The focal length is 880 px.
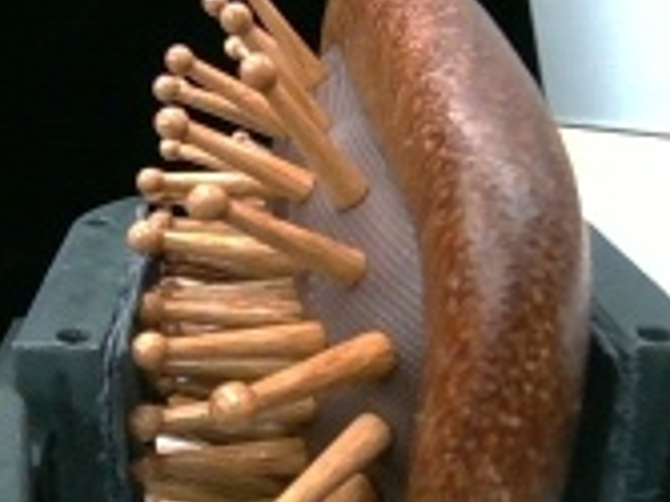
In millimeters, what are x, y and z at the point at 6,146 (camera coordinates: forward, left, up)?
(1241, 486, 154)

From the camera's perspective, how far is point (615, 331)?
0.281 ft

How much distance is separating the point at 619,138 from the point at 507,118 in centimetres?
52.4

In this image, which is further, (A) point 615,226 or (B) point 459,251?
(A) point 615,226

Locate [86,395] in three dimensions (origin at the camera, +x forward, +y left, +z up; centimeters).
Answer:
(8.0, 2.3, -1.3)

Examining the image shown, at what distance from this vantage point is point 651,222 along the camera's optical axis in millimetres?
480

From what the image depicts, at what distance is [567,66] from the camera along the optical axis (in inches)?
69.20

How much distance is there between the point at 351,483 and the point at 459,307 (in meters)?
0.02

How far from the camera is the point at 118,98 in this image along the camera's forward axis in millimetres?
1356

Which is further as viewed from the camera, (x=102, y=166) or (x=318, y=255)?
(x=102, y=166)

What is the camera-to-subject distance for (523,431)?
7.2 centimetres

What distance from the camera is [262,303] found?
9.7 cm

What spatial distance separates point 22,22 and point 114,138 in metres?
0.24

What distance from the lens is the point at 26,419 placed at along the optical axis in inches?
2.95

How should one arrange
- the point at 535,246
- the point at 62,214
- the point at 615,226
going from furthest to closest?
1. the point at 62,214
2. the point at 615,226
3. the point at 535,246

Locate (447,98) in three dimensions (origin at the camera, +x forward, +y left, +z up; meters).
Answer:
(0.081, -0.010, 0.014)

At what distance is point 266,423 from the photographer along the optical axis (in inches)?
3.53

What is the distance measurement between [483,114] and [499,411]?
0.03 metres

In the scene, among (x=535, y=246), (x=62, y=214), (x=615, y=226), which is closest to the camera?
(x=535, y=246)

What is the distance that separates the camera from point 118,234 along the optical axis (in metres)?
0.11

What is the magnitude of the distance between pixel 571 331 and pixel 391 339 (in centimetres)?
1.8

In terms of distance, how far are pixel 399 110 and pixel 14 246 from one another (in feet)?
4.25
